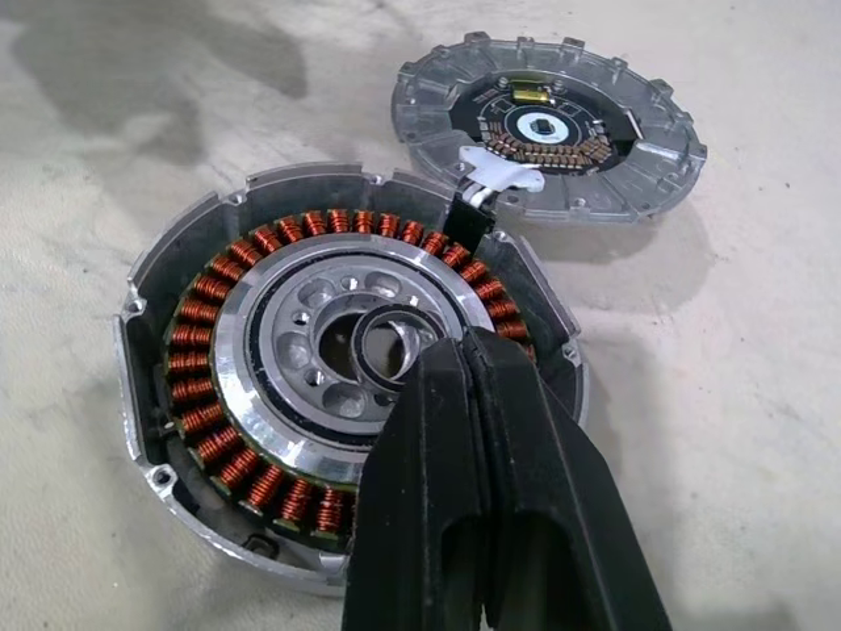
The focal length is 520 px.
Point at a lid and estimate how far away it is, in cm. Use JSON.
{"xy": [585, 141], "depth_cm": 15.6}
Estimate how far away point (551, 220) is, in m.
0.13
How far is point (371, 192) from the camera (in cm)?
13.4
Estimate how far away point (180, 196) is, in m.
0.15
